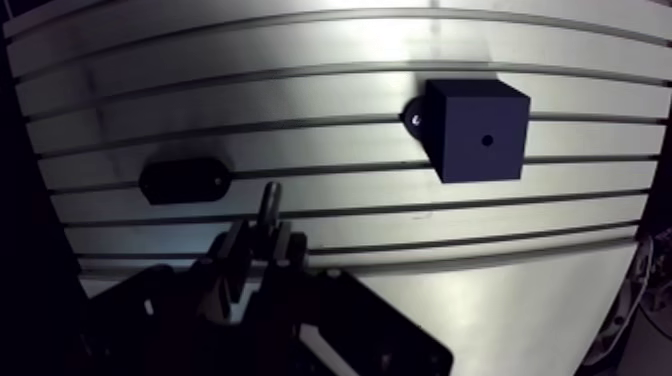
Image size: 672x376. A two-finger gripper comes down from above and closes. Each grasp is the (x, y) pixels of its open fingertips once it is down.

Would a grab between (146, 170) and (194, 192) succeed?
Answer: No

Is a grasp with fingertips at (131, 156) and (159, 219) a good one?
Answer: No

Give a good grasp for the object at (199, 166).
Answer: [[166, 146], [193, 213]]

